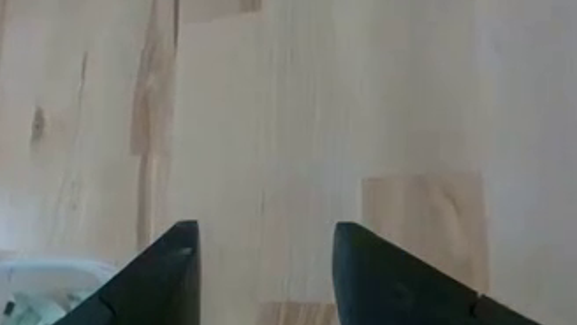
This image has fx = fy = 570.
how about the point at <94, 231>, is it farther than 5 in from the camera
True or false?
True.
Which sits closer to the camera, the point at <187, 271> or the point at <403, 25>, in this frame? Reply in plain English.
Looking at the point at <187, 271> and the point at <403, 25>, the camera sits closer to the point at <187, 271>.
Please report the distance between the lens and the point at <132, 273>. Measure in inches. A rough figure will do. Reply in plain English.
The range from the camera to the point at <132, 273> is 3 in.
So how far is the point at <159, 171> from the point at <187, 271> (inches)? A rough figure will do. Reply in plain English.
From the point at <159, 171> to the point at <187, 271> it is 7 in.
